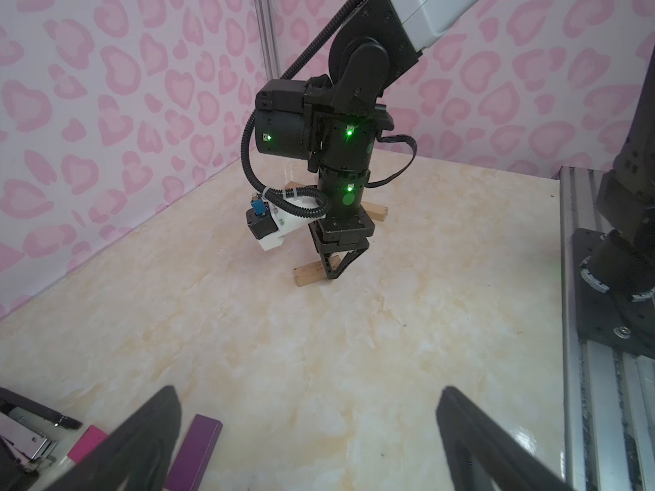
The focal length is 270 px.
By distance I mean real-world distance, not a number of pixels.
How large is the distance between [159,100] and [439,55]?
60.2 centimetres

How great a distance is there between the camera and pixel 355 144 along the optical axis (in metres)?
0.28

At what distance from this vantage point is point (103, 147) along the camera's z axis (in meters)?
0.49

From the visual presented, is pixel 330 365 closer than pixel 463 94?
Yes

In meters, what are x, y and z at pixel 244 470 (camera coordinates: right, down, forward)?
(-0.082, 0.205, 0.263)

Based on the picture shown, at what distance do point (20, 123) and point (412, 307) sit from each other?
63.9 centimetres

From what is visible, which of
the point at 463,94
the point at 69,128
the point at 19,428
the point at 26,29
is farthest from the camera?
the point at 463,94

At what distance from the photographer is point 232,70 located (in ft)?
2.24

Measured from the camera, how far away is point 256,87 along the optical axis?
76.4 cm

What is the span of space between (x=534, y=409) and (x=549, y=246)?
25.9cm

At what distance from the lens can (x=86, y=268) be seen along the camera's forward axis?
0.47 metres

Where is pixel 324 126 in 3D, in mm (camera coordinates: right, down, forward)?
(-5, -115, 284)

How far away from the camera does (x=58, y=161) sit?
43.5 centimetres

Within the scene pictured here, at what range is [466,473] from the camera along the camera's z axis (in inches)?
3.29

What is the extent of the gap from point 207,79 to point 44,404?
641 mm

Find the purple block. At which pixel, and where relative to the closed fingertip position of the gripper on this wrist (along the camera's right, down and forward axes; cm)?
(195, 456), offset (-12.2, 14.2, 16.4)

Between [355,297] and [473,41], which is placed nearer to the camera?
[355,297]

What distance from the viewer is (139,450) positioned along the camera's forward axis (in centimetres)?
7.1
